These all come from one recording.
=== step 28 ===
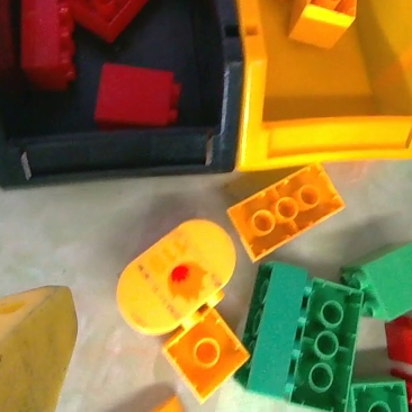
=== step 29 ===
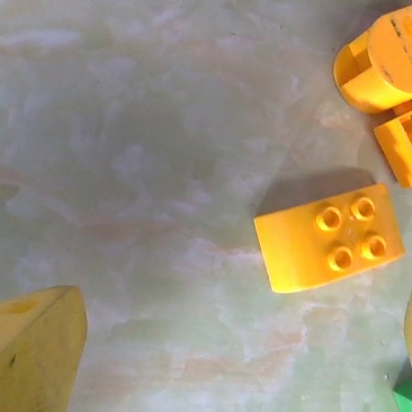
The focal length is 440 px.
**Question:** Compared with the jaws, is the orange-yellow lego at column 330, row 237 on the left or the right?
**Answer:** Right, I think.

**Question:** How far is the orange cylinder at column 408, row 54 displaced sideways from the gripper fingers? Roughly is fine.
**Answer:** 0.07 meters to the right, more or less.

